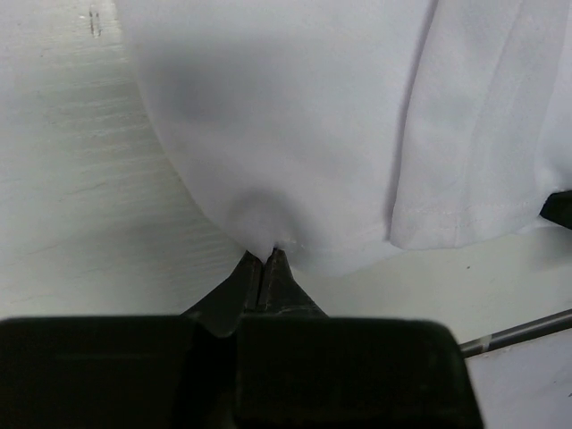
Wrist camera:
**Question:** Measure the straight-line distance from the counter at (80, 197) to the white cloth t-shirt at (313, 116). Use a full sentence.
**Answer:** The real-world distance between the counter at (80, 197) and the white cloth t-shirt at (313, 116) is approximately 3.4 in.

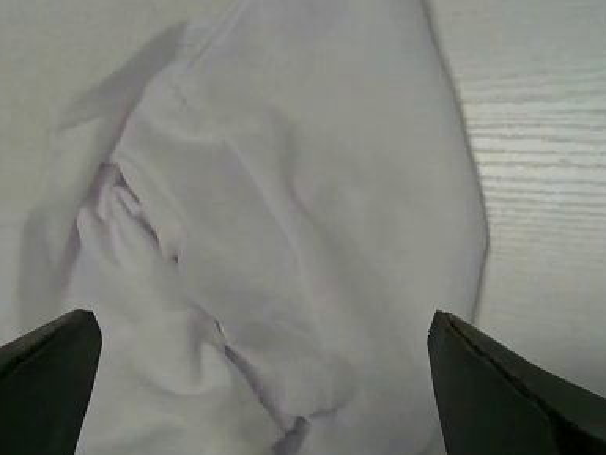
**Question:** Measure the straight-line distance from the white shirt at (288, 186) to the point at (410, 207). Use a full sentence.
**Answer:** The real-world distance between the white shirt at (288, 186) and the point at (410, 207) is approximately 2.3 in.

